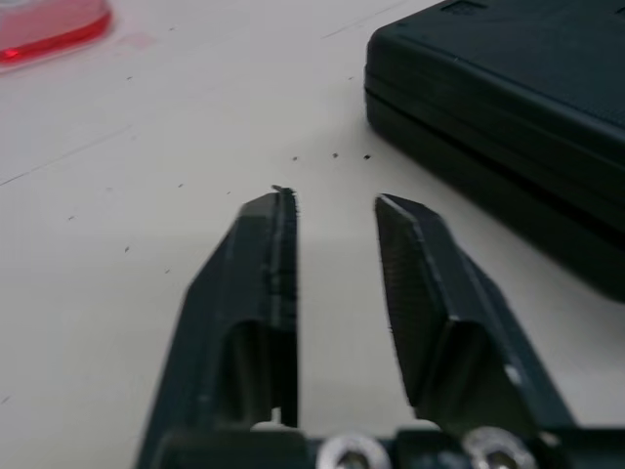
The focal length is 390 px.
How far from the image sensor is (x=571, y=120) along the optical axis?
0.12 metres

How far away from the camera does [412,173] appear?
0.17 metres

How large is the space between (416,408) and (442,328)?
23 mm

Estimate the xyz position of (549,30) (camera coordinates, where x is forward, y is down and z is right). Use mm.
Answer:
(151, -81, 95)

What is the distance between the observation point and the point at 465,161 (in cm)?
15.4

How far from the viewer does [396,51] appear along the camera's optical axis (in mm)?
162

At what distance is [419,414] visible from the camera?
2.84 inches

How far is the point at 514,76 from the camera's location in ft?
0.43

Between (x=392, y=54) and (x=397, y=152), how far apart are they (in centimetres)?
4.4

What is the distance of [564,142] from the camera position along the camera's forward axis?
0.390ft

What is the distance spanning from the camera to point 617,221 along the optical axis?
0.378 feet

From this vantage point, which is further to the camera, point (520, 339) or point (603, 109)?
point (603, 109)

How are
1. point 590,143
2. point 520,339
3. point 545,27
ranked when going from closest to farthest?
point 520,339, point 590,143, point 545,27

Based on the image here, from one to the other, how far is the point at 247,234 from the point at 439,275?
0.112 feet

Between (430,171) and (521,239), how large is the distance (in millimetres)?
50

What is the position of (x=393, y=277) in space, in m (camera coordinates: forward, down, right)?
(0.082, 0.009, 0.017)

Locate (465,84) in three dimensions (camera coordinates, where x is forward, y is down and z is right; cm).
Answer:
(14.1, -5.5, 5.7)

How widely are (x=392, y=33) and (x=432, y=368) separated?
0.15m

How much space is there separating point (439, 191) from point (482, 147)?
0.093 ft

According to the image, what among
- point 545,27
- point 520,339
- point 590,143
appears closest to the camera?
point 520,339

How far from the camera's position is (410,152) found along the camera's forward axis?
0.593 feet

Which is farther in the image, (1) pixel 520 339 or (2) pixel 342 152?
(2) pixel 342 152
